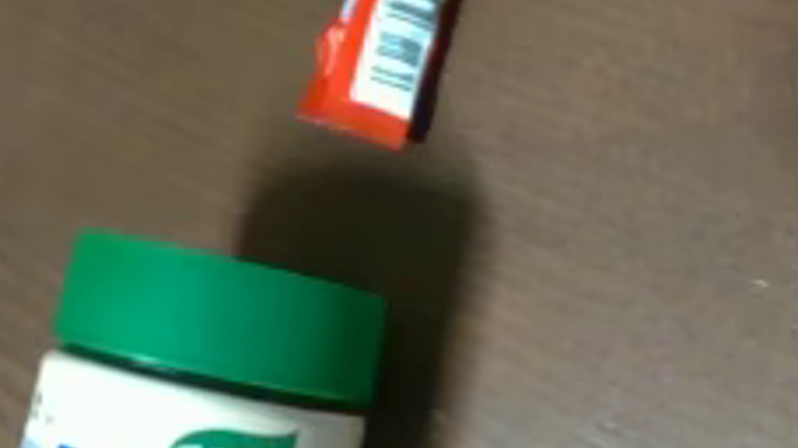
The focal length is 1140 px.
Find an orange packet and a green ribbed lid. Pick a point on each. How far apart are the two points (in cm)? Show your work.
Orange packet: at (379, 47), depth: about 25.6 cm
Green ribbed lid: at (201, 316), depth: about 20.6 cm
Offset in the image plane: about 6.8 cm
Depth offset = 25.6 - 20.6 = 5.0 cm
Total distance = sqrt(offset in the image plane^2 + depth offset^2) = sqrt(6.8^2 + 5.0^2) = 8.4 cm
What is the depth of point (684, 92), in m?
0.235
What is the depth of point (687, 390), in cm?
22.8
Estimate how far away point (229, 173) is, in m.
0.285
